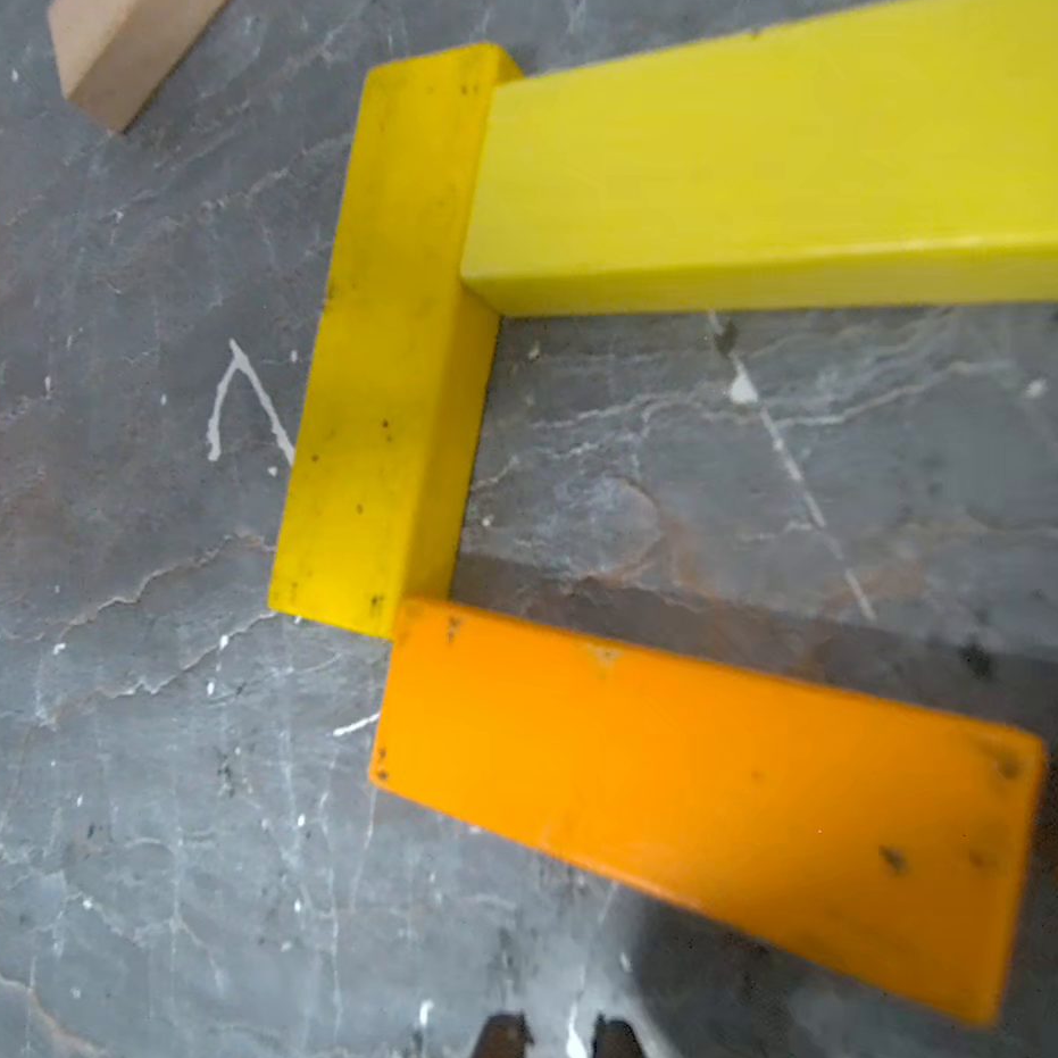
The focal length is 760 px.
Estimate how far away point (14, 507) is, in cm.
20.6
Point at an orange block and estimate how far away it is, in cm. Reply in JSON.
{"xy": [829, 817], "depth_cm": 8.5}
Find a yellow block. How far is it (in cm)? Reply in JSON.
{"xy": [935, 149], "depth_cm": 8.5}
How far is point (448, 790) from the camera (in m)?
0.110
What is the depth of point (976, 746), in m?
0.079
